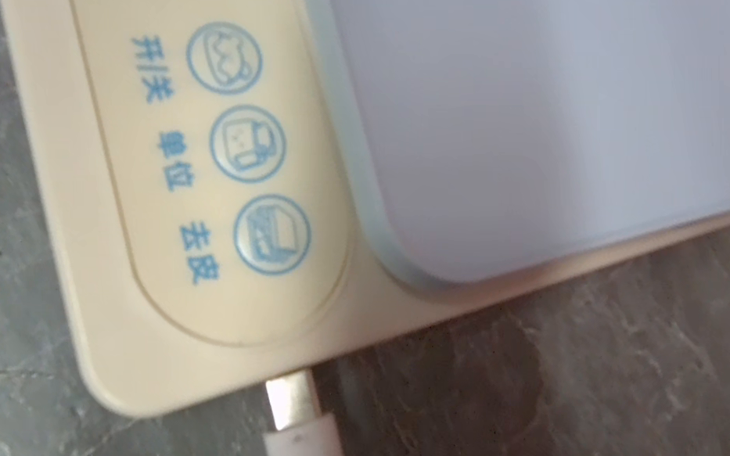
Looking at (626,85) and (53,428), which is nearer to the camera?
(53,428)

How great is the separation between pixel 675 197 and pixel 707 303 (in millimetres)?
54

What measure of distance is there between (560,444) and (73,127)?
4.49 inches

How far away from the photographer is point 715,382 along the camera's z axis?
13.9cm

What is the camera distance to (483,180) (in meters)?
0.092

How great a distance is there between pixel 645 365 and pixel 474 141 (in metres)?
0.077

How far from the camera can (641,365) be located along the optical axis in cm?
13.2

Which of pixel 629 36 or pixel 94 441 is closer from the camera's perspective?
pixel 94 441

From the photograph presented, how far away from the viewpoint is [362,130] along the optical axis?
0.087m

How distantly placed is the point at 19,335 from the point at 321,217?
0.057m

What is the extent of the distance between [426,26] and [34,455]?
9.7 cm

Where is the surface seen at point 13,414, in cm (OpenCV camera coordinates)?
(-6.1, 3.0, 8.3)

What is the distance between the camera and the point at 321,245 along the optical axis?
0.280ft

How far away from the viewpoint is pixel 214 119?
8.4 cm

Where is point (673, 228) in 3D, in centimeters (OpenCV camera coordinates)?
(5.7, 0.1, 10.4)

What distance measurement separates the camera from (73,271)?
7.2 cm

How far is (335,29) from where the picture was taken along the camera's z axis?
3.55 inches

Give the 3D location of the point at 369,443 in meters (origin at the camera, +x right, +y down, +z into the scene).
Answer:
(0.001, 0.040, 0.104)

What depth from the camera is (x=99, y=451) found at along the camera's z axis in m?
0.087
